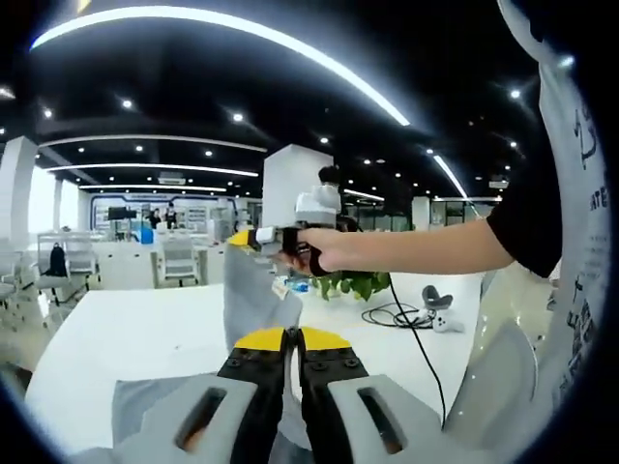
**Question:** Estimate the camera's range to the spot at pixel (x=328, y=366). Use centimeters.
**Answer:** It's 7.0 centimeters away.

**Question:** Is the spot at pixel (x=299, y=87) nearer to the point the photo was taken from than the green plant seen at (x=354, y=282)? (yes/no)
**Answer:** No

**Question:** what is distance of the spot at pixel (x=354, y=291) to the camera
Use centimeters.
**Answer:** Depth: 81.9 centimeters.

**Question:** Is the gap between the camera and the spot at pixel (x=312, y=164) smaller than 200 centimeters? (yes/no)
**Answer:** No

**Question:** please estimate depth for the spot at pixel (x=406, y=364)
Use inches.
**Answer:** Looks like 16.2 inches.

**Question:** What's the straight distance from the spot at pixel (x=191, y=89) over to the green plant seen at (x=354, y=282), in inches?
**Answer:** It's about 124.9 inches.

